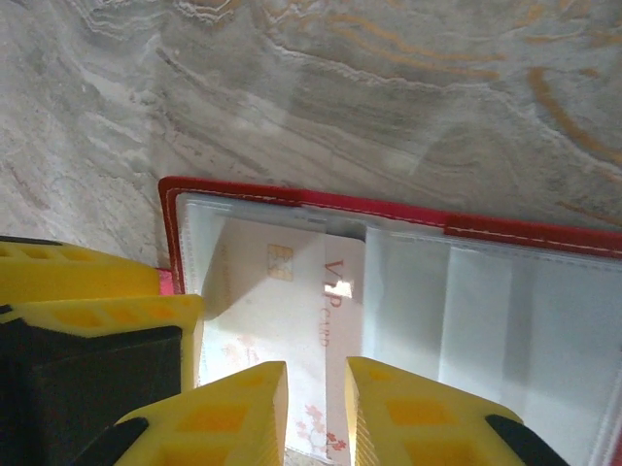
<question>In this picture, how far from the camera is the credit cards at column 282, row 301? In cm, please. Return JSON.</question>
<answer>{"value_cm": 11.3}</answer>
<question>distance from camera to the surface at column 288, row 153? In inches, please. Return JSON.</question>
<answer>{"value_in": 4.5}</answer>
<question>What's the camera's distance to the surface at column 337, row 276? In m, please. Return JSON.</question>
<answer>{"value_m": 0.112}</answer>
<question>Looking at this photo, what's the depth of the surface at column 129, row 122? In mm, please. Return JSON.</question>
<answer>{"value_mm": 142}</answer>
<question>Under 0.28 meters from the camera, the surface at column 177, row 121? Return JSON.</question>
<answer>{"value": true}</answer>
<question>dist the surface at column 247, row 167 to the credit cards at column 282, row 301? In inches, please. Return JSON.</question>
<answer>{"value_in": 1.7}</answer>
